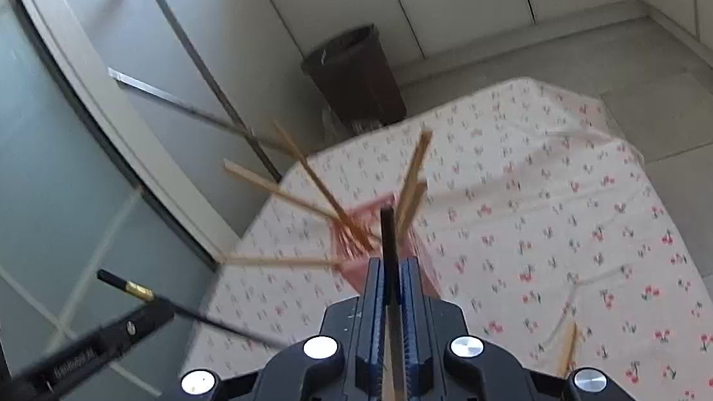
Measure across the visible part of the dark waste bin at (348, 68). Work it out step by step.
Actual size ≈ 21.2 cm
Edge pixels: (323, 94), (390, 70)
Size in the image = √((390 − 323)² + (94 − 70)²) = 71 px
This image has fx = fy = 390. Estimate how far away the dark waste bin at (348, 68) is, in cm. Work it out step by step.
Depth = focal length × actual size ÷ size in the image = 390 × 21.2 ÷ 71 = 116.5 cm
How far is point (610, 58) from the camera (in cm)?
103.9
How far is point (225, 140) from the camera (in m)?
0.87
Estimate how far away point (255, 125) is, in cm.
100.6
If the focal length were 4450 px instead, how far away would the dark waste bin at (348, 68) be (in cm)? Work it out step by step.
Depth = focal length × actual size ÷ size in the image = 4450 × 21.2 ÷ 71 = 1328.7 cm
